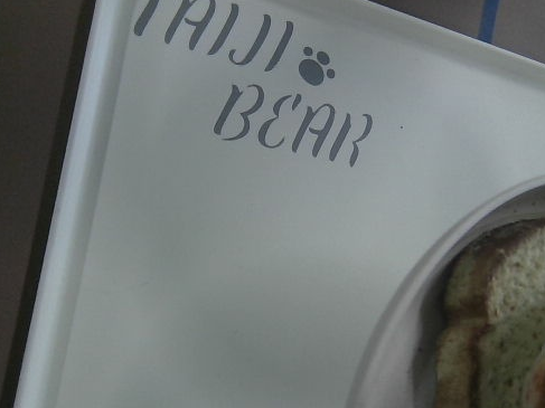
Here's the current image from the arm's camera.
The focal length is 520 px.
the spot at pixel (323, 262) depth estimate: 280 mm.
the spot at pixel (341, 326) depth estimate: 279 mm.
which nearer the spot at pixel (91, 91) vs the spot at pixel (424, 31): The spot at pixel (91, 91).
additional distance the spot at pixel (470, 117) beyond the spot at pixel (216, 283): 55 mm.
